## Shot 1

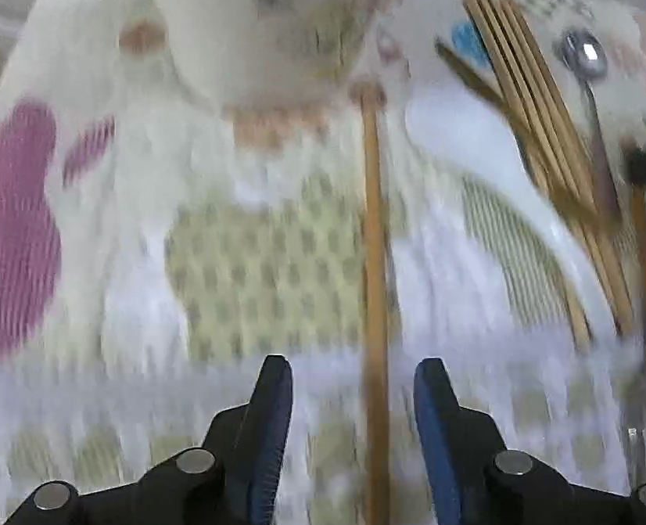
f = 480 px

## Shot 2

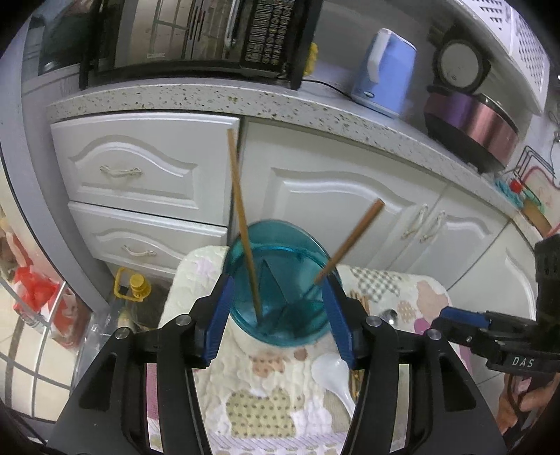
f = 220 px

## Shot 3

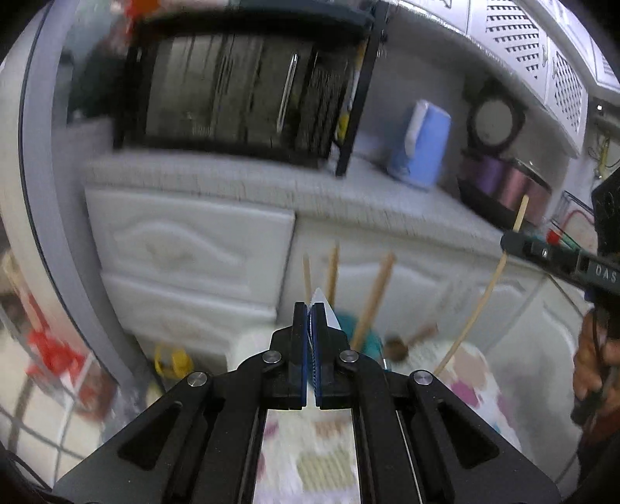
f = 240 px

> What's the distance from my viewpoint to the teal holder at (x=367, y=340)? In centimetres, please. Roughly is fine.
31
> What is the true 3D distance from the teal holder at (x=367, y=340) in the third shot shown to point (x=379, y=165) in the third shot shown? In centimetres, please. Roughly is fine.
65
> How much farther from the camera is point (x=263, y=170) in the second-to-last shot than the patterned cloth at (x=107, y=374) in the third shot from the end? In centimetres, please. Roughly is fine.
21
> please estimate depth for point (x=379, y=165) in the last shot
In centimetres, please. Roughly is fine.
76
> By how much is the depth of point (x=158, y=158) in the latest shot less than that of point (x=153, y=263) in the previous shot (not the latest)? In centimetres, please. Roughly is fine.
11
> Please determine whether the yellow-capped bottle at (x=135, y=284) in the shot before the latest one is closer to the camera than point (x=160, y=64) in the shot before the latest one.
no
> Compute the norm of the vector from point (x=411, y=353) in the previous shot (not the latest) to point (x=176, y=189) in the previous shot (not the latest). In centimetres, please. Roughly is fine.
40
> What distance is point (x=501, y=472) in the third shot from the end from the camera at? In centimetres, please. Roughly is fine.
7
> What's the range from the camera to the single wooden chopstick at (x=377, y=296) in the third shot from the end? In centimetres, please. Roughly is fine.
18
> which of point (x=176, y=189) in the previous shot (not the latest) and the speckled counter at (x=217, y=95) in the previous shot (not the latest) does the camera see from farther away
point (x=176, y=189) in the previous shot (not the latest)
